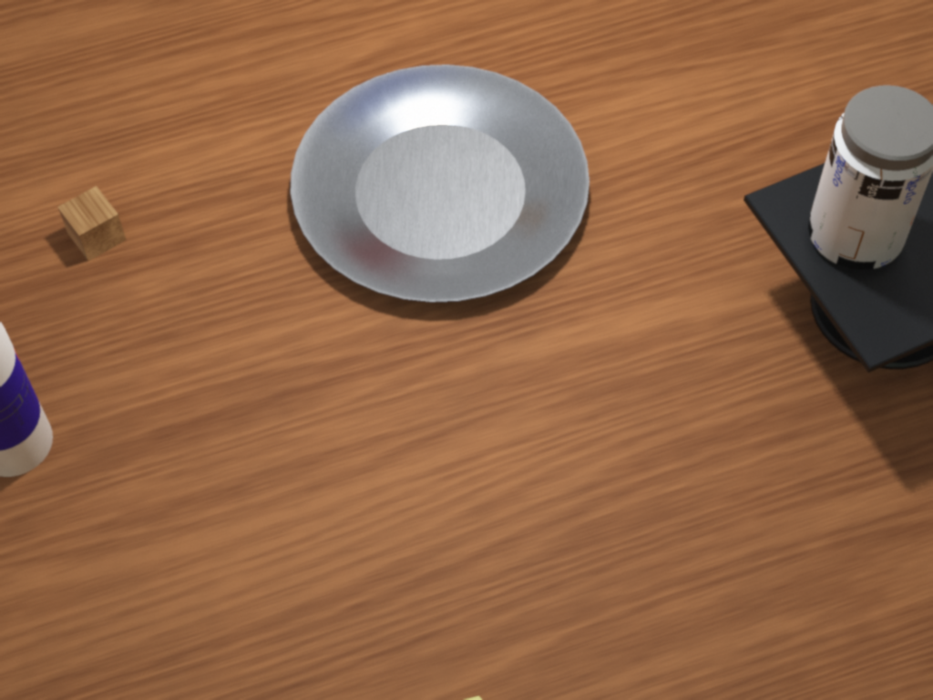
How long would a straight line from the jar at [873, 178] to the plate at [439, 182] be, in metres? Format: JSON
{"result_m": 0.40}
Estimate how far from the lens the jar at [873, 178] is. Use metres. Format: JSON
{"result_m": 1.08}
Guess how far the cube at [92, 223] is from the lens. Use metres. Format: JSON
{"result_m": 1.28}
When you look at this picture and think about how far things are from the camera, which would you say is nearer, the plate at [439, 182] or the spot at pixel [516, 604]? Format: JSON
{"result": "spot at pixel [516, 604]"}
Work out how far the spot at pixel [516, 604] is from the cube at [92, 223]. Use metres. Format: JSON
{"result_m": 0.46}
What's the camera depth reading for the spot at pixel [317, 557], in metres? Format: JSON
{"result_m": 1.16}
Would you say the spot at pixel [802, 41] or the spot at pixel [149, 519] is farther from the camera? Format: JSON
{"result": "spot at pixel [802, 41]"}
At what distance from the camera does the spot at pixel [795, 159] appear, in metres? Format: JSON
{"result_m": 1.36}
